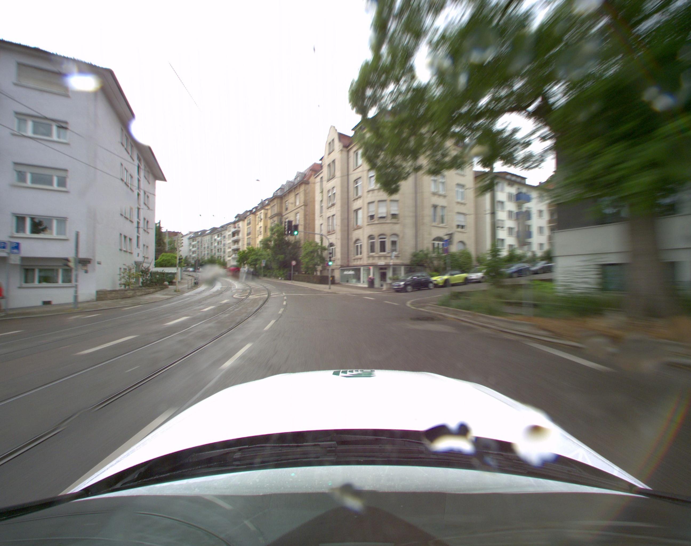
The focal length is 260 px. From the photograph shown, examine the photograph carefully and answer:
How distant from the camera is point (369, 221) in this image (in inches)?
1145

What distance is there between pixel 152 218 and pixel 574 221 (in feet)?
130

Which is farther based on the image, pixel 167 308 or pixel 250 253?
pixel 250 253

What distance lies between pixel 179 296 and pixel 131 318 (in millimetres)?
9969

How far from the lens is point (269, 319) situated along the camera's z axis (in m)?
9.07

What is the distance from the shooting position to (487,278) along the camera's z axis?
1579cm

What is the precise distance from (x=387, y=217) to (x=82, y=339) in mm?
25012

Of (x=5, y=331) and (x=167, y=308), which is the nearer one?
(x=5, y=331)

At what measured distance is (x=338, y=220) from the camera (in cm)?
3337

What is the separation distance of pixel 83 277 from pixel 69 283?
76 centimetres

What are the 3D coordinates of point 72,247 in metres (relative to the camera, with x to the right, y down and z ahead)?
(-16.52, -1.44, 15.37)

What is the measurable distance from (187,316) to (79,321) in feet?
12.6

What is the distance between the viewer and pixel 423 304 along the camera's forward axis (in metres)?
13.4

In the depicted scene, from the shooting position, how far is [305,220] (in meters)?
46.8

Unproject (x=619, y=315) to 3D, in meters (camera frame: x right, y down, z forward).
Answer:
(5.76, 0.93, 5.52)

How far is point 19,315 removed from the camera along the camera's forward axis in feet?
41.0

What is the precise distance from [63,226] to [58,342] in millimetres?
13975

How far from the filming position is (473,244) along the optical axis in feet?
113

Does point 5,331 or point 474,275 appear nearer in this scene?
point 5,331

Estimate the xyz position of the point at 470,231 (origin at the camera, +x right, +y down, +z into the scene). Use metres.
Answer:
(15.98, -5.26, 34.25)

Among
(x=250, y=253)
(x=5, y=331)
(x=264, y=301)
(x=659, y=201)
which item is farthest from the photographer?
(x=250, y=253)

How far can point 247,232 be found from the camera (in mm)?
72465

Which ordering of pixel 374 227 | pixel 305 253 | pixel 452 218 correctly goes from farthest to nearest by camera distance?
pixel 305 253 > pixel 452 218 > pixel 374 227
